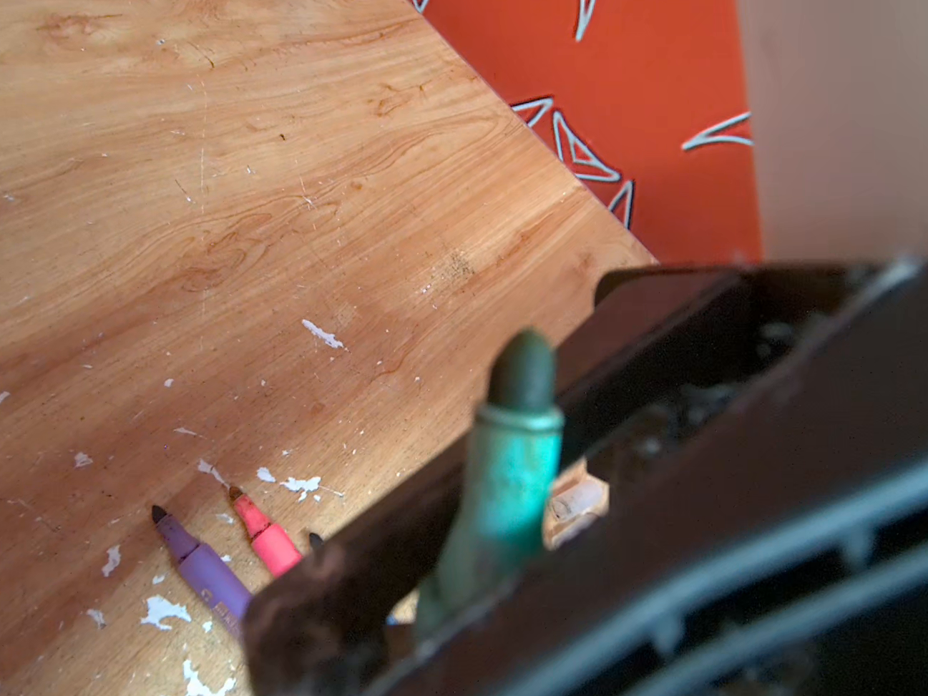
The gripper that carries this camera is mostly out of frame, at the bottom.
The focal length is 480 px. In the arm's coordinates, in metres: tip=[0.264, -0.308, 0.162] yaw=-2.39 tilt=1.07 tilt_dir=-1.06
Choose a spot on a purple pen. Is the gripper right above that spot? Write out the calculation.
Purple pen: pixel (204, 570)
Going straight down, the gripper lands at: (264, 682)
Gap right in the image ≈ -0.033 m
Gap up in the image ≈ 0.039 m
Image right, in the arm's axes = (cos(yaw), sin(yaw)) = (cos(-2.39), sin(-2.39)) = (-0.731, -0.683)
Image up, in the arm's axes = (-sin(yaw), cos(yaw)) = (0.683, -0.731)
Move = gap right × image right + gap up × image up = -0.033 × (-0.731, -0.683) + 0.039 × (0.683, -0.731) = (0.051, -0.006) m
Goal = tip + move = (0.264, -0.308) + (0.051, -0.006) = (0.315, -0.314) m
Length of the move = √(0.051² + (-0.006)²) = 0.051 m
Lined up (within 0.02 m)? 0.051 ≥ 0.02, so no
